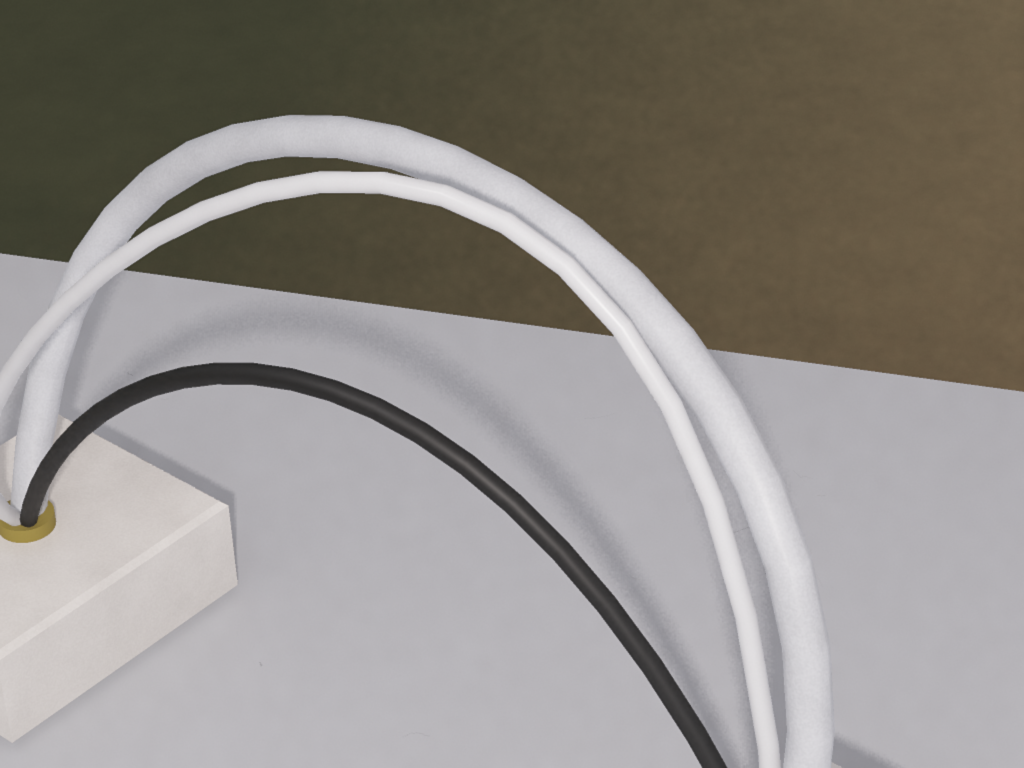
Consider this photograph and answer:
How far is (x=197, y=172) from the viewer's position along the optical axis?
2.827ft

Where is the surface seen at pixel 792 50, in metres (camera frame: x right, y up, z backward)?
(0.285, 0.339, -2.910)

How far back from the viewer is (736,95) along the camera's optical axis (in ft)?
9.314

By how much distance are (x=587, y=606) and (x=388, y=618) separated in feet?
0.218

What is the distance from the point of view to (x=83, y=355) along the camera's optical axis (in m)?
1.086

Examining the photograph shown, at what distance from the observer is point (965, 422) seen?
1031 mm

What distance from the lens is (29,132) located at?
9.284 ft

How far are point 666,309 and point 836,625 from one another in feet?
0.815

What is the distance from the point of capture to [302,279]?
102.13 inches

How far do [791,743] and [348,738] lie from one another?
0.722ft

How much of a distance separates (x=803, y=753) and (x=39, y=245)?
2.014 meters

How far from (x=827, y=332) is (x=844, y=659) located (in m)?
1.582

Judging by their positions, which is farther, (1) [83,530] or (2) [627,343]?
(1) [83,530]

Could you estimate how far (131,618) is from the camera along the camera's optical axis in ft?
3.050

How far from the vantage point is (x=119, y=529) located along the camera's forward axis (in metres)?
0.936

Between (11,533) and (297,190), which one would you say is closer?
(297,190)

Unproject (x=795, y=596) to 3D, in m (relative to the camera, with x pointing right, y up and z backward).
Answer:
(0.070, -0.053, -0.708)

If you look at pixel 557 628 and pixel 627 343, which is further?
pixel 557 628

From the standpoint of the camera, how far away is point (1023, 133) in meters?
2.759

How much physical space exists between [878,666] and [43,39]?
86.52 inches

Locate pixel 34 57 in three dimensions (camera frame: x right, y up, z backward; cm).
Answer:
(-49.3, 33.7, -295.6)
